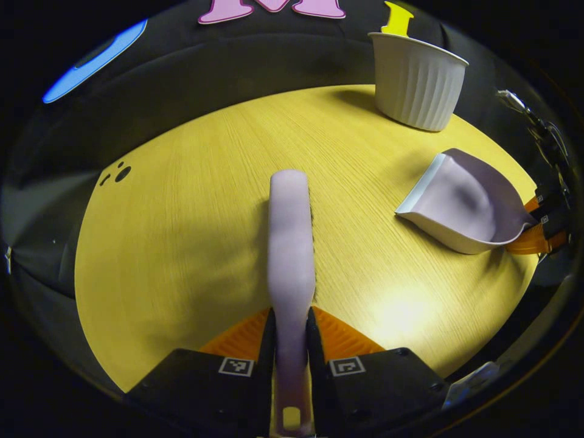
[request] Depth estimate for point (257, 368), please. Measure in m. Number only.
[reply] 0.063
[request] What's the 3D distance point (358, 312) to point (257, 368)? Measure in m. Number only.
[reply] 0.112
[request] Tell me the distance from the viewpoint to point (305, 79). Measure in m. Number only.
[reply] 0.393
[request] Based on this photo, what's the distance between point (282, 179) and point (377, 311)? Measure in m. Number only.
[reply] 0.153
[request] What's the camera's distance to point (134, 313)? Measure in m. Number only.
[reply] 0.153
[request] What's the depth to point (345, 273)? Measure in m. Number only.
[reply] 0.168
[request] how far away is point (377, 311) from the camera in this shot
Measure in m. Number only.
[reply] 0.144
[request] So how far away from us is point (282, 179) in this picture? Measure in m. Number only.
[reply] 0.148
